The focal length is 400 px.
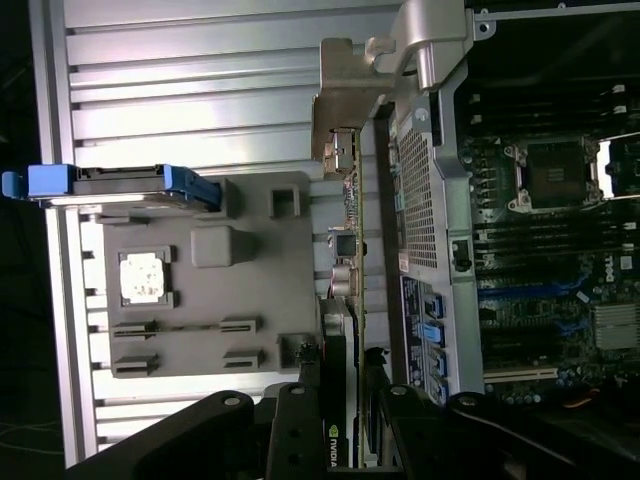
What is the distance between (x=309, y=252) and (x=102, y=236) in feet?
0.730

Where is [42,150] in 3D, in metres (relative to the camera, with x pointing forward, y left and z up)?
(0.416, 0.295, 0.101)

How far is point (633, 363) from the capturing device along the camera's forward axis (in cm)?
40.0

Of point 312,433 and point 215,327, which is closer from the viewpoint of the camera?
point 312,433

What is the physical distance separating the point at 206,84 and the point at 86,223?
196mm

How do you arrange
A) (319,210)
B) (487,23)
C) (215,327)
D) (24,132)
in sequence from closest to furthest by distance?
(487,23), (215,327), (319,210), (24,132)

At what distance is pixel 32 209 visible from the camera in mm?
1263

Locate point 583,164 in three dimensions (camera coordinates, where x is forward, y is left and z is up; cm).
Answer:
(39.5, -26.8, 8.2)

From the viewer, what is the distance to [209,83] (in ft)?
1.370

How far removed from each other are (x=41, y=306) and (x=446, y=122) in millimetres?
1433

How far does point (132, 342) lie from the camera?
41.0cm

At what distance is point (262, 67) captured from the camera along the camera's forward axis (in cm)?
41.6

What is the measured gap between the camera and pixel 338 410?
0.138 m

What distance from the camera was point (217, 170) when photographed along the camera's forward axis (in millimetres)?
418

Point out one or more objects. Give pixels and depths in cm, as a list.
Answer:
- bent silver metal end bracket (345,99): 13.5 cm

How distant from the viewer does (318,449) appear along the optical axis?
0.080 m

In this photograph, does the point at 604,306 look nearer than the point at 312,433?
No

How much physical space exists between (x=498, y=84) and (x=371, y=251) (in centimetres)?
21.1
